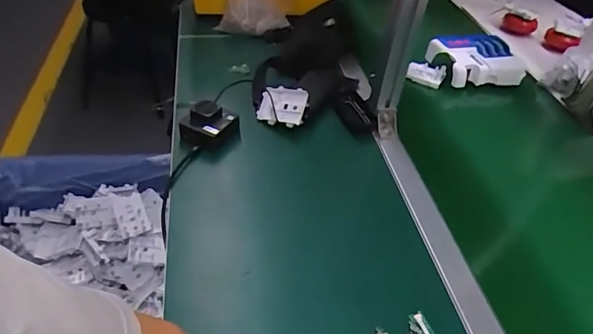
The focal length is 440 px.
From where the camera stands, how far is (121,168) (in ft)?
2.96

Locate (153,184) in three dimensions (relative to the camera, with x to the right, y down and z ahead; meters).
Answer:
(-0.297, 0.037, 0.913)

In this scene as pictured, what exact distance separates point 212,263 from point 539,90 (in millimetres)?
798

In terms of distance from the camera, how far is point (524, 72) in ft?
2.86

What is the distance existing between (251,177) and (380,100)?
250 millimetres

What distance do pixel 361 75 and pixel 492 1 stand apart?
1.831 ft

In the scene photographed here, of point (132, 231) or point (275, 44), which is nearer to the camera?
point (132, 231)

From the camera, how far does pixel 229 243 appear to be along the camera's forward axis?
60.1 centimetres

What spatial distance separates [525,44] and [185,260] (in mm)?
952

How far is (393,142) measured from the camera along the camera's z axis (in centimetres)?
74.5

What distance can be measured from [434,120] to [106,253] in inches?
29.19

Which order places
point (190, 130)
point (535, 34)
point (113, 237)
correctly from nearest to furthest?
point (190, 130), point (113, 237), point (535, 34)

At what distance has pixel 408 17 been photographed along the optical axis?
0.62 meters

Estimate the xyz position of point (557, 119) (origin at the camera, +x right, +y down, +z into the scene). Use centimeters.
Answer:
(57.5, -10.5, 96.6)

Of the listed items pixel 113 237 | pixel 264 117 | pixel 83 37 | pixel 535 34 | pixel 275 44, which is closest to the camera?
pixel 264 117

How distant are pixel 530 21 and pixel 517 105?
0.786ft

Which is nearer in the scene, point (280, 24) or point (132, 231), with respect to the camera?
point (132, 231)

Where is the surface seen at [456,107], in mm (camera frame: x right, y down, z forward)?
(345, -128, 948)

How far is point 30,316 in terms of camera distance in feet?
0.96

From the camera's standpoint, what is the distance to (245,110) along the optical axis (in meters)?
0.76

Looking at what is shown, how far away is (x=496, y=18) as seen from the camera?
3.609ft

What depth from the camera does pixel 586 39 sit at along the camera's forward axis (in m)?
0.90

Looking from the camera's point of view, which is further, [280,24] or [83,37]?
[83,37]
